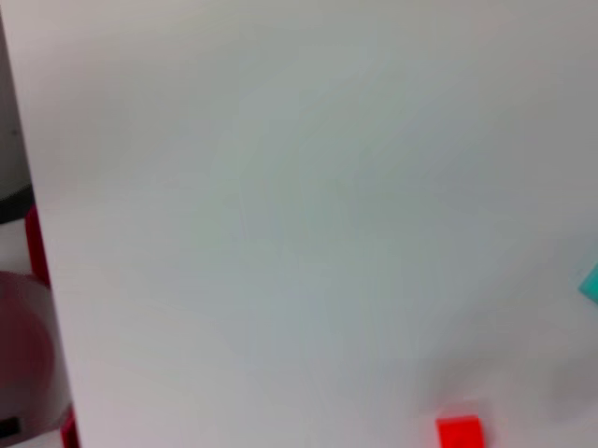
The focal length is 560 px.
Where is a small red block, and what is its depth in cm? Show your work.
Pixel: (462, 431)
Opposite edges: (438, 432), (482, 432)
Apparent span = 482 - 438 = 44 px
True span ~ 1.7 cm
Depth = focal length * true span / apparent span = 560 * 1.7 / 44 = 21.6 cm
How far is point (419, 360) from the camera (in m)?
0.227
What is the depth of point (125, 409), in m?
0.240
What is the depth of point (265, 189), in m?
0.245
